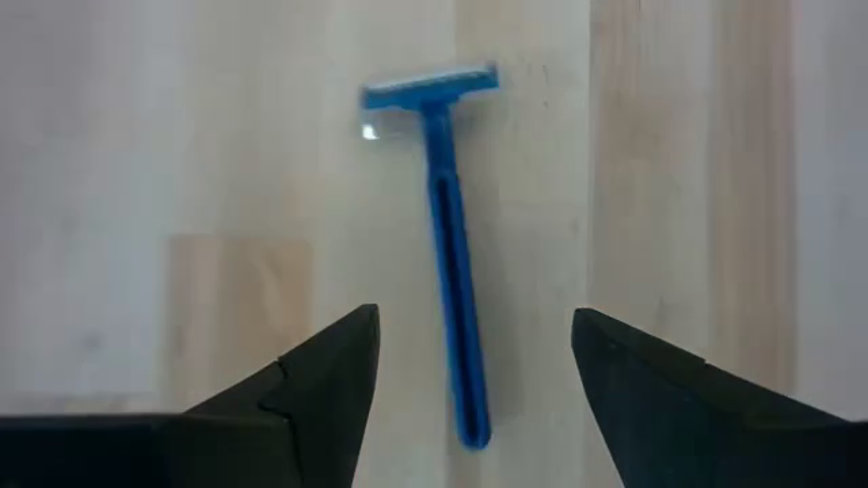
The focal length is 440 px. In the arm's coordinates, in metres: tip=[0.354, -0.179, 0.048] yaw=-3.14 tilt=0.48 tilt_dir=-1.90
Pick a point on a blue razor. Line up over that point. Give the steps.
Blue razor: pixel (448, 244)
Going straight down, the gripper lands at: (455, 318)
Gap right in the picture ≈ -0.003 m
Gap up in the picture ≈ 0.023 m
Picture right, in the arm's axes = (cos(yaw), sin(yaw)) = (cos(-3.14), sin(-3.14)) = (-1.000, -0.002)
Picture up, in the arm's axes = (-sin(yaw), cos(yaw)) = (0.002, -1.000)
Move = gap right × picture right + gap up × picture up = -0.003 × (-1.000, -0.002) + 0.023 × (0.002, -1.000) = (0.003, -0.023) m
Goal = tip + move = (0.354, -0.179) + (0.003, -0.023) = (0.357, -0.202) m
Distance to move = √(0.003² + (-0.023)²) = 0.023 m
Lined up before the move (within 0.02 m)? 0.023 ≥ 0.02, so no
